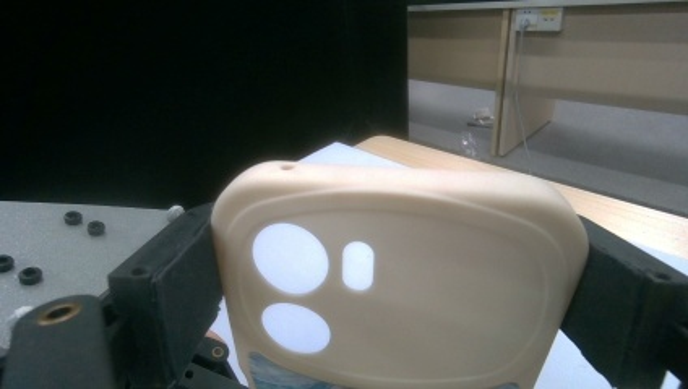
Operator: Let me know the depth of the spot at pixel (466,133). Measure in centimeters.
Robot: 200.8 centimeters
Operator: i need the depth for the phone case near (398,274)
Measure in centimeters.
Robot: 7.9 centimeters
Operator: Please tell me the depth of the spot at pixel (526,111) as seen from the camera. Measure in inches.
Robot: 68.3 inches
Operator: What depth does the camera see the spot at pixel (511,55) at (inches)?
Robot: 59.6 inches
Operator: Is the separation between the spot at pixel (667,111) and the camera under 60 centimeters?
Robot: No
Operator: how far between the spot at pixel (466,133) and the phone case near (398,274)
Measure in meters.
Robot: 2.084 meters
